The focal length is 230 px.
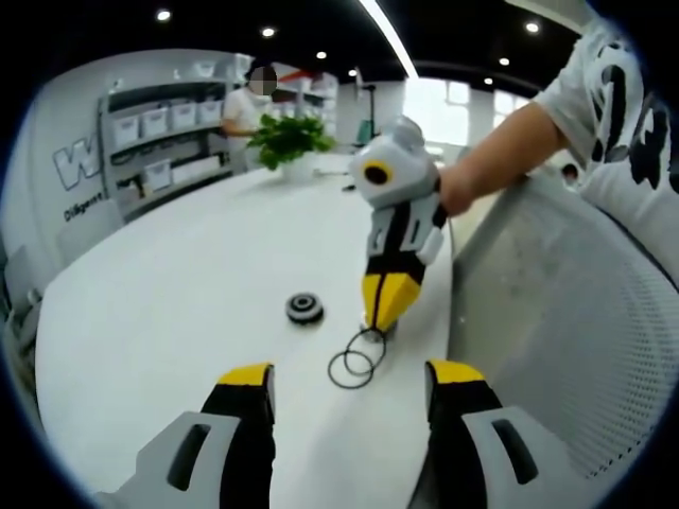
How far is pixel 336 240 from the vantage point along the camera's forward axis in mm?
423

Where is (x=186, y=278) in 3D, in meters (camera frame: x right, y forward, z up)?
(-0.280, 0.320, -0.031)

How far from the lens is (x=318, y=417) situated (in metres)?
0.155

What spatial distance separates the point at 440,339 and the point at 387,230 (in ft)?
0.434

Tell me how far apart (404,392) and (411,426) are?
0.113 ft

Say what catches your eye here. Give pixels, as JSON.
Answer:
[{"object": "rings", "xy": [354, 363]}]

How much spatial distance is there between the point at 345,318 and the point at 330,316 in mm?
18

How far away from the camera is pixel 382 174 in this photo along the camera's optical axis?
0.194 metres

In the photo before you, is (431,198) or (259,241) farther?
(259,241)

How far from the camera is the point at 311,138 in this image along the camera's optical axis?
0.773 m

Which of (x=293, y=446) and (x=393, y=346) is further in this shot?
(x=393, y=346)

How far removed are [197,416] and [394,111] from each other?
5.377 metres

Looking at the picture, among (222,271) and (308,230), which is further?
(308,230)

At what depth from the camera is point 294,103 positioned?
3039 millimetres

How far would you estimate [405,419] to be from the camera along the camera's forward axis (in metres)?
0.150

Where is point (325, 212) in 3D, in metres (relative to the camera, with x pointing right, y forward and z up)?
(-0.054, 0.550, 0.119)

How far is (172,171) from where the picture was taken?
5.629 ft

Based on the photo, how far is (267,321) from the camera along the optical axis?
0.815 ft
